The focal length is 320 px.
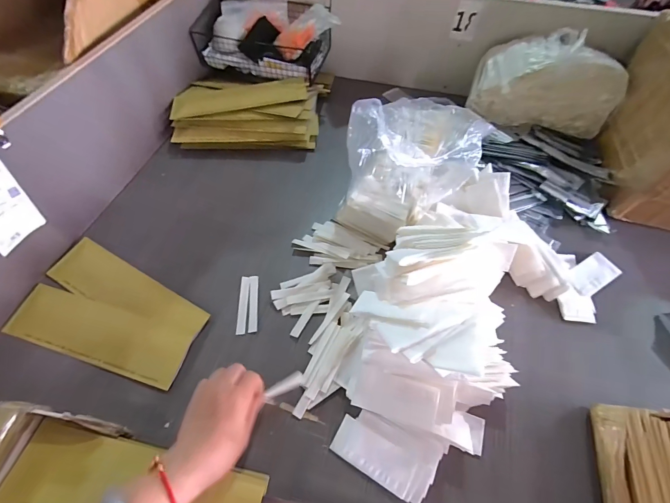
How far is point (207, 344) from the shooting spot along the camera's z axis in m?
0.457

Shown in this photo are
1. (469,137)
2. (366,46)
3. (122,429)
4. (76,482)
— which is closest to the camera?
(76,482)

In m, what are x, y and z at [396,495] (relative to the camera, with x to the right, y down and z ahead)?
(0.068, 0.273, 0.372)

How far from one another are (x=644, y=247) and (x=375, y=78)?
63.6cm

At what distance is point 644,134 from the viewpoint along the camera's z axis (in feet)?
1.801

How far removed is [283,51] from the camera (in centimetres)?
64.4

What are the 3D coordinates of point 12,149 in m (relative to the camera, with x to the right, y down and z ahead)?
(-0.432, -0.137, 0.412)

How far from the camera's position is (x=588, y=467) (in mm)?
396

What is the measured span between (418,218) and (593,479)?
0.369 meters

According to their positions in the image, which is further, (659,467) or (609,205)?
(609,205)

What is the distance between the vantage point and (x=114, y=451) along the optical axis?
14.12 inches

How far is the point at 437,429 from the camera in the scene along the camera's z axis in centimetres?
37.6

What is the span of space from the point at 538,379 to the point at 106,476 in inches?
21.03

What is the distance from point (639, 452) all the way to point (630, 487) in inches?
1.45

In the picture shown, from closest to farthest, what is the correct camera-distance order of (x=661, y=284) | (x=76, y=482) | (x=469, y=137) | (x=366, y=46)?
(x=76, y=482), (x=469, y=137), (x=661, y=284), (x=366, y=46)

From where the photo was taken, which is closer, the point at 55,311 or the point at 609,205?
the point at 55,311

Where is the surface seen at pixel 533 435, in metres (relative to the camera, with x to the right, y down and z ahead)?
(0.240, 0.223, 0.410)

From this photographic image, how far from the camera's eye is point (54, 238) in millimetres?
500

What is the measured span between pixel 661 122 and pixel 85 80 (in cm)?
88.2

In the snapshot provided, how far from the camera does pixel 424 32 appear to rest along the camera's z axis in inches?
27.51

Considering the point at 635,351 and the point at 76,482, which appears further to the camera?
the point at 635,351

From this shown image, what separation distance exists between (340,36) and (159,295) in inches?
26.20

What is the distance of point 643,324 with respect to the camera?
0.502 meters
